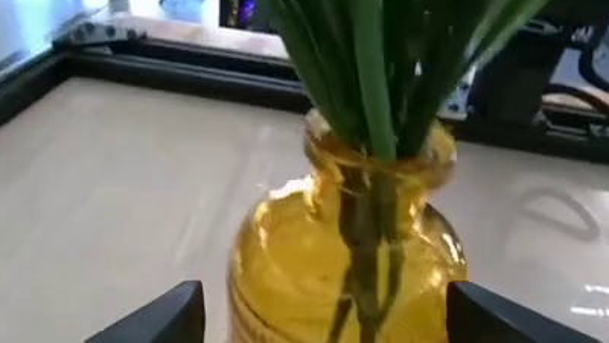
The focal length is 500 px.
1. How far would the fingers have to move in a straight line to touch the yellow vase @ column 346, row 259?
1.5 cm
